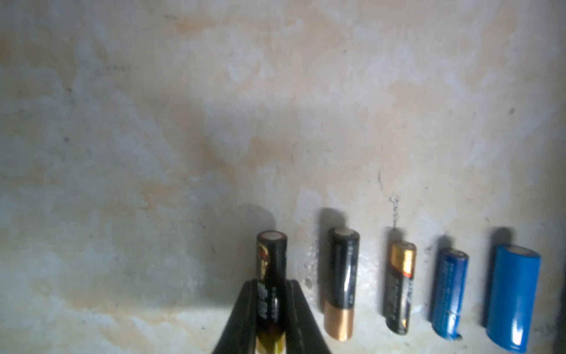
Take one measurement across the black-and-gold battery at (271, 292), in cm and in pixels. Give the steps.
True size ~ 1.1 cm
Opposite edges: (257, 292), (284, 292)
Size in the image = 284 - 257 = 27 px
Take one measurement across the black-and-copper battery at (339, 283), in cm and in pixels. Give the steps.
True size ~ 1.2 cm
Opposite edges: (327, 283), (355, 284)
Size in the image = sqrt((355 - 327)**2 + (284 - 283)**2) = 28 px
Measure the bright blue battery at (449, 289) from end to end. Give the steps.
True size ~ 4.3 cm
Opposite edges: (445, 338), (454, 249)
Size in the image = sqrt((454 - 445)**2 + (338 - 249)**2) = 89 px
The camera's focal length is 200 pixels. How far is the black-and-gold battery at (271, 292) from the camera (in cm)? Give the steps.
Distance = focal length * true size / size in the image = 200 * 1.1 / 27 = 8.1 cm
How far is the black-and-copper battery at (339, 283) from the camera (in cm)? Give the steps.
Distance = focal length * true size / size in the image = 200 * 1.2 / 28 = 8.6 cm
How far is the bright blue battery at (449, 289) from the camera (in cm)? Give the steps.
Distance = focal length * true size / size in the image = 200 * 4.3 / 89 = 9.7 cm
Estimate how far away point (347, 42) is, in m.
0.09
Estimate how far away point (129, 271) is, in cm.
9.7
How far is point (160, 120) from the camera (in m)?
0.09
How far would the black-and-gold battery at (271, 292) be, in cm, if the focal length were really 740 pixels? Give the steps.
Distance = focal length * true size / size in the image = 740 * 1.1 / 27 = 30.1 cm
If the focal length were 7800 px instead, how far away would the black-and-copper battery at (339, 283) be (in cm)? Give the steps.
Distance = focal length * true size / size in the image = 7800 * 1.2 / 28 = 334.3 cm
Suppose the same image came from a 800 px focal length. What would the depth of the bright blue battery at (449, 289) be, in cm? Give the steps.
Distance = focal length * true size / size in the image = 800 * 4.3 / 89 = 38.7 cm
